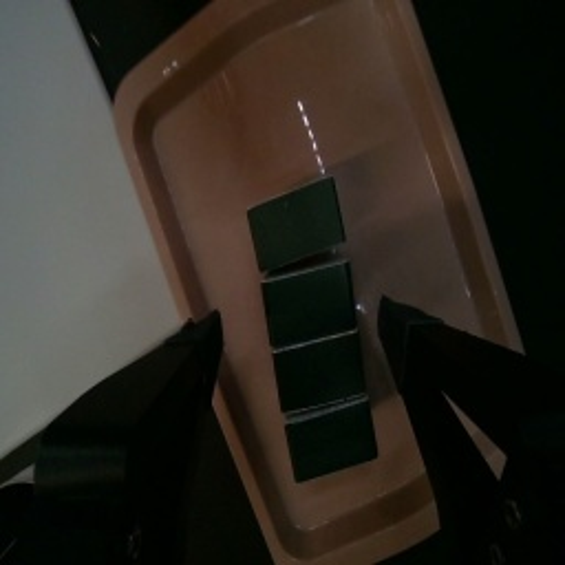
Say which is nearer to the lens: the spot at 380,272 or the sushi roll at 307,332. the sushi roll at 307,332
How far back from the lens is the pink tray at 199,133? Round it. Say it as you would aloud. eighteen centimetres
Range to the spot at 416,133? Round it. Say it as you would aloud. eighteen centimetres
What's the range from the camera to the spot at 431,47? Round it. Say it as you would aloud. eighteen centimetres
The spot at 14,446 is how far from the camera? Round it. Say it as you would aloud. eighteen centimetres
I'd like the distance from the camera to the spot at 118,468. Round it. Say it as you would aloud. seven centimetres
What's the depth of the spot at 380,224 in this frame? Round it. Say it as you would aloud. eighteen centimetres
